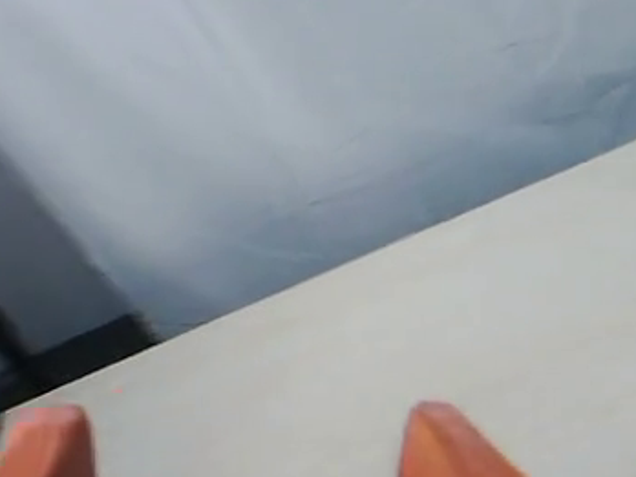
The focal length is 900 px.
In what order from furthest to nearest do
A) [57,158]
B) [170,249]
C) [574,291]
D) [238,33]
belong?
[170,249]
[57,158]
[238,33]
[574,291]

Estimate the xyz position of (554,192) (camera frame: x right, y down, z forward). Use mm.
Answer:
(189, -37, 746)

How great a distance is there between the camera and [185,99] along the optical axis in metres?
0.76

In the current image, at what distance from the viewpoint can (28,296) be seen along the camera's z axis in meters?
0.88

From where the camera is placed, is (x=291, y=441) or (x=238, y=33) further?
(x=238, y=33)

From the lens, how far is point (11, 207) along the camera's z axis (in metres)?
0.81

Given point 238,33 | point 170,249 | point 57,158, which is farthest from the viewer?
point 170,249

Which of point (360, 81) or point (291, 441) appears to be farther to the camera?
point (360, 81)

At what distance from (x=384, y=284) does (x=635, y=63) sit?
281 mm

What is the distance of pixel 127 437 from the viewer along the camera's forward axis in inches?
29.65

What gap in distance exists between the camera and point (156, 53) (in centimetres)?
72.6

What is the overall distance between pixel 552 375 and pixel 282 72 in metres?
0.32

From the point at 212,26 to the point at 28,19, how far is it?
147mm

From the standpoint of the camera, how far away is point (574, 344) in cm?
63.0

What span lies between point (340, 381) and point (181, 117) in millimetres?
263

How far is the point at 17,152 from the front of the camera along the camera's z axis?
2.547 feet

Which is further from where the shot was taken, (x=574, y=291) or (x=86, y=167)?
(x=86, y=167)

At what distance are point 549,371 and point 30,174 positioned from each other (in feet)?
1.54

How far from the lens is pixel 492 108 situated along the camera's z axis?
0.80 m

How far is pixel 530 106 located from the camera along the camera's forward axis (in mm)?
799

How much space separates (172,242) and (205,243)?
0.03m

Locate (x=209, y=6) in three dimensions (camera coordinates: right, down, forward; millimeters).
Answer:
(-86, -183, 705)

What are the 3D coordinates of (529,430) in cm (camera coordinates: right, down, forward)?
(13.4, 12.3, 59.6)
